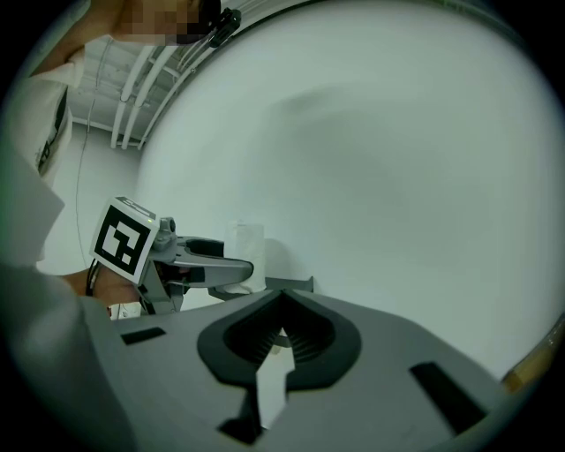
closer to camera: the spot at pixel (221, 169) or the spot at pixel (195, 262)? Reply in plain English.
Measured from the camera, the closer of the spot at pixel (221, 169) and the spot at pixel (195, 262) is the spot at pixel (195, 262).
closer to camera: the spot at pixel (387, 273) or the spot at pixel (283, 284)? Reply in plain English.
Measured from the camera, the closer of the spot at pixel (387, 273) and the spot at pixel (283, 284) is the spot at pixel (387, 273).
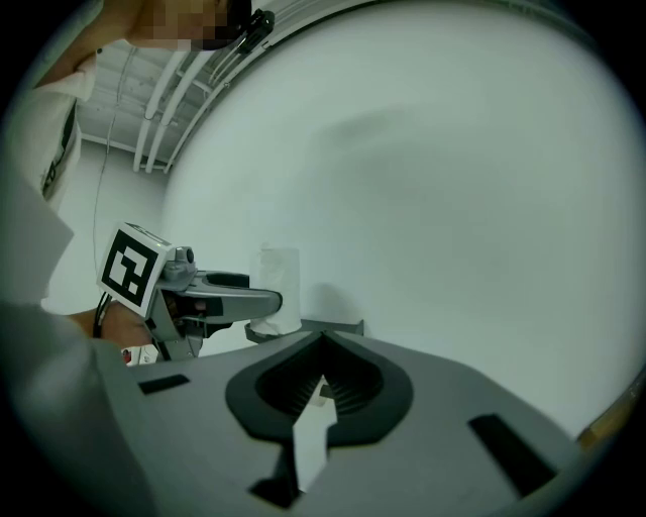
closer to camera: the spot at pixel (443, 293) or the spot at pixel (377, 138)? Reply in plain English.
Measured from the camera, the closer of the spot at pixel (443, 293) and the spot at pixel (377, 138) is the spot at pixel (443, 293).
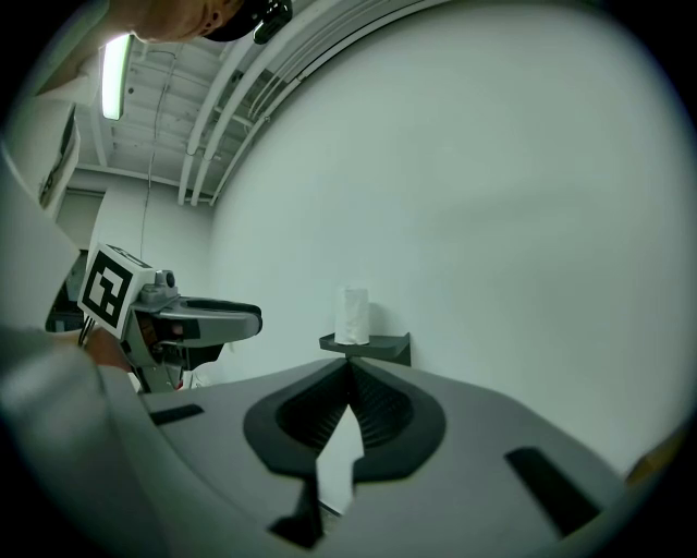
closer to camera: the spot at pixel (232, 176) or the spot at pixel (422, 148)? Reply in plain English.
Measured from the camera, the closer of the spot at pixel (232, 176) and the spot at pixel (422, 148) is the spot at pixel (422, 148).
